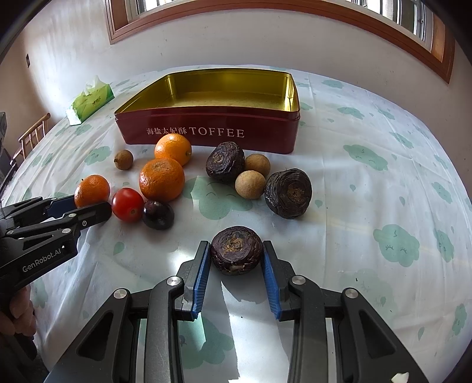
Q: In a mirror-image copy of this photo, is the red tomato at (126, 202) to the left or right of the dark wrinkled fruit at (236, 252)?
A: right
Q: If the red tomato at (126, 202) drifted to the right in the image and the dark wrinkled fruit at (236, 252) didn't move, would the two get closer horizontally?
A: yes
Q: If this photo were rotated a quarter turn clockwise, which part would the small dark fruit at (158, 216) end up in, top or bottom?
A: top
